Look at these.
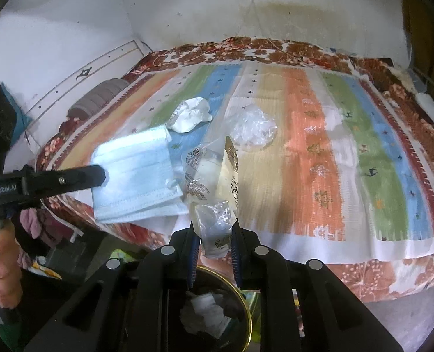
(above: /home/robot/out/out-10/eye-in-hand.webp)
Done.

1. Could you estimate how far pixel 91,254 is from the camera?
roughly 770 millimeters
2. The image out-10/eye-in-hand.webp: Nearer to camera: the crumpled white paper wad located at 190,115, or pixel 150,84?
the crumpled white paper wad located at 190,115
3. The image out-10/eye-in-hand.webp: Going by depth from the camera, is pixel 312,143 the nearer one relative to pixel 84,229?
yes
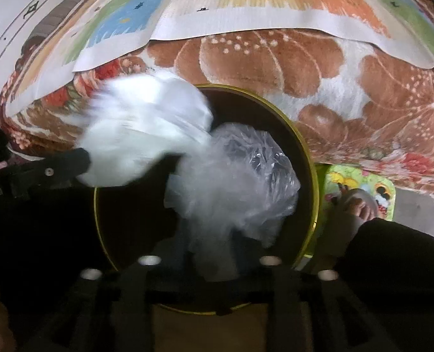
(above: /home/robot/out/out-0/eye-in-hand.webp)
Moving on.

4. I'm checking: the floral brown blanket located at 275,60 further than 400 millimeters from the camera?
no
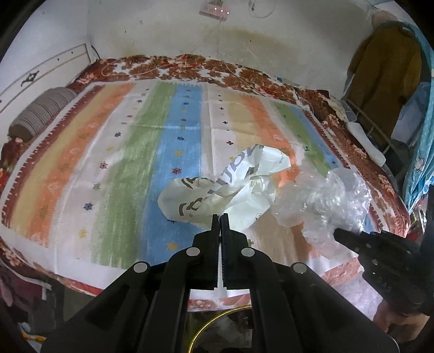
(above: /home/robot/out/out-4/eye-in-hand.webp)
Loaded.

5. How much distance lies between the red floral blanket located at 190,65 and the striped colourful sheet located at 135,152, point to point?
roughly 837 millimeters
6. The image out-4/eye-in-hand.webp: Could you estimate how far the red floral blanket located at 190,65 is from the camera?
roughly 884 millimeters
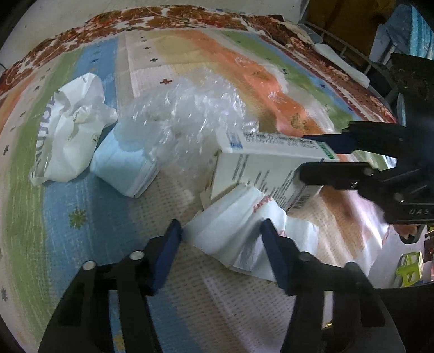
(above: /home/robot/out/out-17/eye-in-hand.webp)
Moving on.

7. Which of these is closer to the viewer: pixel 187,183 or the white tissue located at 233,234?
the white tissue located at 233,234
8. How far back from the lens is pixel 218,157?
roughly 96 millimeters
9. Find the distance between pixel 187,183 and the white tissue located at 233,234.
roughly 66 millimeters
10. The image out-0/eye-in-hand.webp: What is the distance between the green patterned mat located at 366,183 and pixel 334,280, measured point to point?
roughly 424 millimeters
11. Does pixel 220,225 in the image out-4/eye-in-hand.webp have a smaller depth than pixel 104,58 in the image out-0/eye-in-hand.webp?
yes
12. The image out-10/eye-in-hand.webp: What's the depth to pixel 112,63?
roughly 962 millimeters
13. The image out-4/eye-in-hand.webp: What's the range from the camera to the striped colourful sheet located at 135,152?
roughly 383 millimeters
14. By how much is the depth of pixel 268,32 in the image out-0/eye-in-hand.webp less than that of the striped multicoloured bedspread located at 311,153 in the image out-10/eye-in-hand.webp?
211 millimeters
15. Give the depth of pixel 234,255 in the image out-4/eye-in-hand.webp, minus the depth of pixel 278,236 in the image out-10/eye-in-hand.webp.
-174 millimeters
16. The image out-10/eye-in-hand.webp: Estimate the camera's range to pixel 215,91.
roughly 598 millimeters
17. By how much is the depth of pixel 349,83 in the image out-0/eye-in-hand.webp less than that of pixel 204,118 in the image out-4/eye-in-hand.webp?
395 millimeters
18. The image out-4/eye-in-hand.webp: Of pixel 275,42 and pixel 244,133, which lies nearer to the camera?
pixel 244,133
